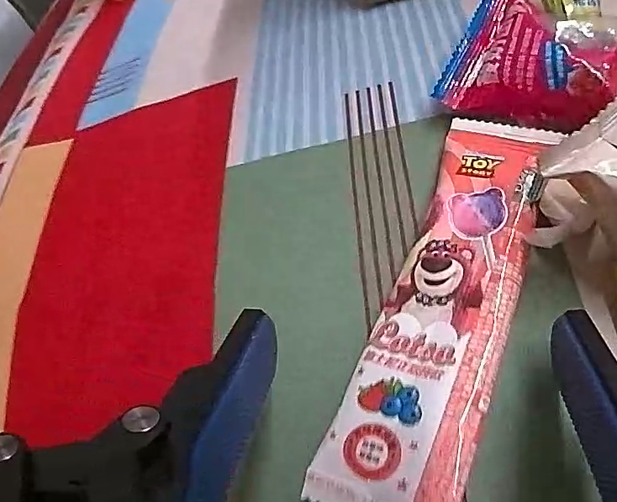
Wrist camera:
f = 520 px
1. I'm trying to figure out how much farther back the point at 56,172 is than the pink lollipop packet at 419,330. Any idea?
4.4 inches
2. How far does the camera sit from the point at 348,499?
4.7 inches
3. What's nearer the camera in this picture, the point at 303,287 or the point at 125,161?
the point at 303,287
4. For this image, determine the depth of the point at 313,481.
4.9 inches
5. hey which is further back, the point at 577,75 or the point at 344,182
the point at 344,182
